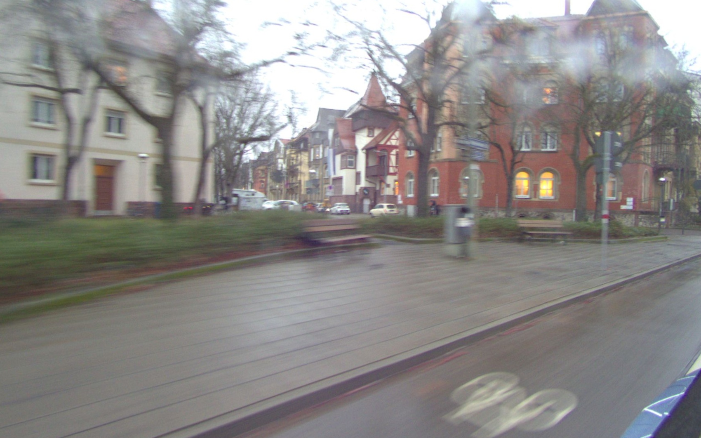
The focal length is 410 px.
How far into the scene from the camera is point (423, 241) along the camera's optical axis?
13.3 metres

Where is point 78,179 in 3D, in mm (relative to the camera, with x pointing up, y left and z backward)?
(2190, 15793, -22901)

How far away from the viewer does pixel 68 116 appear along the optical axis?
22.4 meters

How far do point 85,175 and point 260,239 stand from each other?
789 inches

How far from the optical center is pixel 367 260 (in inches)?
359

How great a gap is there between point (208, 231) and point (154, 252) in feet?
3.67

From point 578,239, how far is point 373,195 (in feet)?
138

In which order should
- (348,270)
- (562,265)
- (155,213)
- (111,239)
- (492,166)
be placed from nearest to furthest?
(111,239)
(348,270)
(562,265)
(155,213)
(492,166)

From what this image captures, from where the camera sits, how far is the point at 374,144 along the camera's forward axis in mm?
53843

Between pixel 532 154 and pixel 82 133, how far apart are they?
3345 cm

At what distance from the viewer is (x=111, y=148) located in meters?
24.2

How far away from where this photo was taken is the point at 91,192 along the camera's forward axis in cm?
2379

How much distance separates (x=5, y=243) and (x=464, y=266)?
26.1 feet

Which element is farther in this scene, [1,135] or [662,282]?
[1,135]

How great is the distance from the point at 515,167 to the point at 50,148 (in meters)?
34.1

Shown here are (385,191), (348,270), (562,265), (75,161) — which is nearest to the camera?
(348,270)

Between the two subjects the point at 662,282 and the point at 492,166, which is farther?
the point at 492,166

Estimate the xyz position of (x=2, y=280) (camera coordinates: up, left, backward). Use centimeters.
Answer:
(-66, 389, -439)

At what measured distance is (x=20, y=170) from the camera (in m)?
20.6

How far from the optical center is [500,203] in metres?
36.4

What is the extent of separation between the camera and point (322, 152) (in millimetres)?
70162

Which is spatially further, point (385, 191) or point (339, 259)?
point (385, 191)

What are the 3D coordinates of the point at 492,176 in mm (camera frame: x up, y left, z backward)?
(3547, -12261, -36143)
